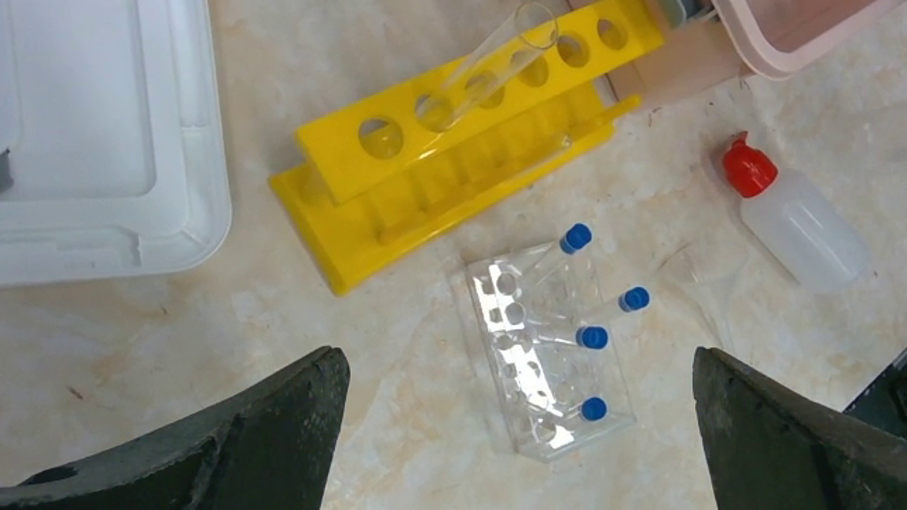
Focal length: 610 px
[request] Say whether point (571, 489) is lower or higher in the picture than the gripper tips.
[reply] lower
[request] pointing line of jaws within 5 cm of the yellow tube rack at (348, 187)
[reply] no
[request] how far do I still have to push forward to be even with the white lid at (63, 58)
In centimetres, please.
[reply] 20.5 cm
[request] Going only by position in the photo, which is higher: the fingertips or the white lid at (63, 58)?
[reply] the white lid at (63, 58)
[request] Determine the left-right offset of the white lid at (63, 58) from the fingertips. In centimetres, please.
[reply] 23.3 cm to the left
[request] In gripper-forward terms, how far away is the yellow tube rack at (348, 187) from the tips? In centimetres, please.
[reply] 13.3 cm
